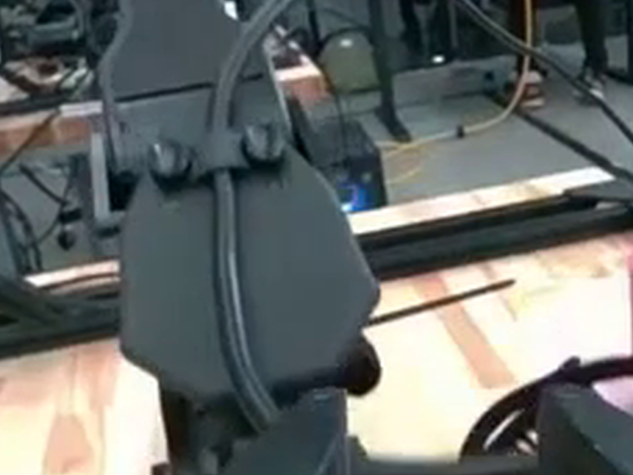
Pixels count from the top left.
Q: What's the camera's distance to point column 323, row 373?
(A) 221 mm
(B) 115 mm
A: (A) 221 mm
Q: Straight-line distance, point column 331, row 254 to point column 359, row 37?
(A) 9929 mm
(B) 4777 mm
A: (B) 4777 mm
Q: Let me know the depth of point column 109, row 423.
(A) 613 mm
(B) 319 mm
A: (A) 613 mm
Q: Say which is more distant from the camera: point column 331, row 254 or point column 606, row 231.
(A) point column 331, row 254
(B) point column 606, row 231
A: (B) point column 606, row 231
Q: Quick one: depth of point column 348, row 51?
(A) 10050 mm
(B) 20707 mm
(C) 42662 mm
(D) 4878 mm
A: (D) 4878 mm
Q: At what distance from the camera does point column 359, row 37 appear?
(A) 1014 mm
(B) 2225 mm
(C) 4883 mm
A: (C) 4883 mm
